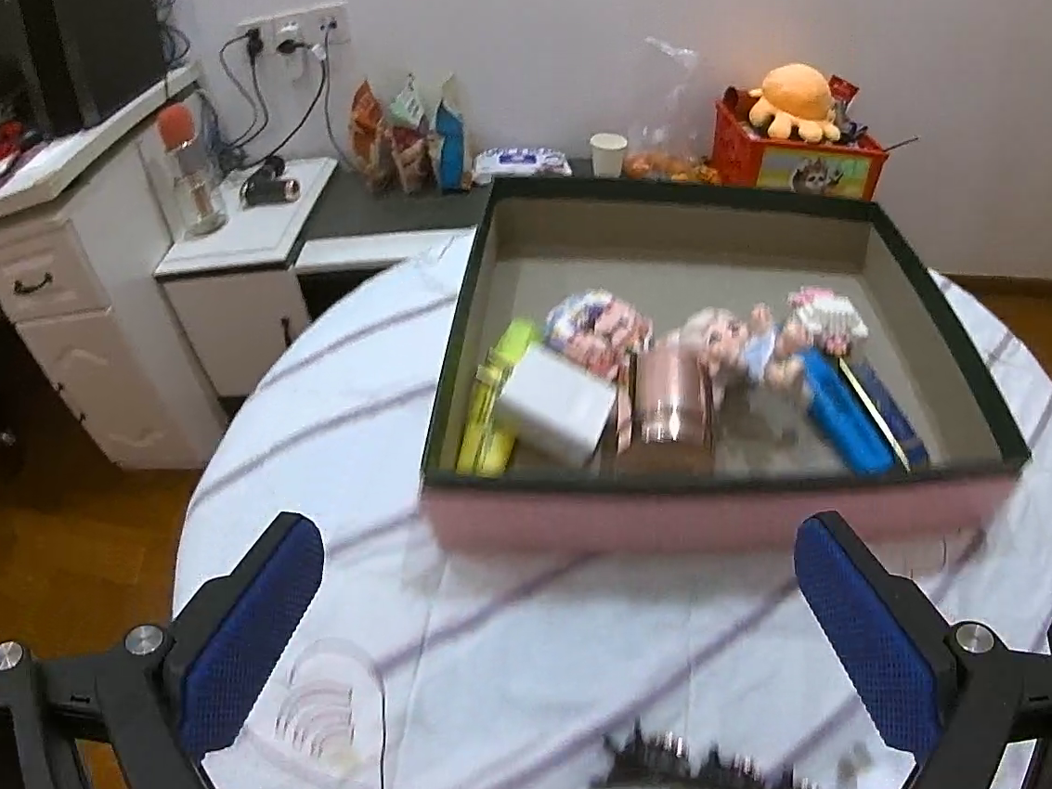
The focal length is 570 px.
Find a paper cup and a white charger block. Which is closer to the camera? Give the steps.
Paper cup: at (611, 149), depth: about 108.8 cm
White charger block: at (554, 405), depth: about 26.1 cm
Comparison: 26.1 < 108.8
Answer: white charger block
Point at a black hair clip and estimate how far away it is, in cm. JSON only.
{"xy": [657, 761], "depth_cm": 16.6}
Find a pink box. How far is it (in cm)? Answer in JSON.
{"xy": [678, 250], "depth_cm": 39.7}
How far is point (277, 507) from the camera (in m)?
0.25
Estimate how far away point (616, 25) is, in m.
1.01
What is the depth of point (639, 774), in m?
0.17
